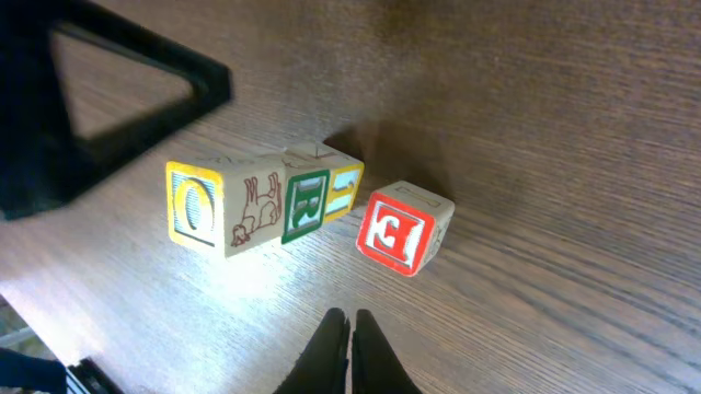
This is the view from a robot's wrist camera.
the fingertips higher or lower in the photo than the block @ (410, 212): Lower
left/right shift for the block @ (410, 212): Right: 2.5cm
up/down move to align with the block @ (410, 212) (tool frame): Up: 0.4cm
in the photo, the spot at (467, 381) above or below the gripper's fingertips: Below
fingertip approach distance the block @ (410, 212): 5.8cm
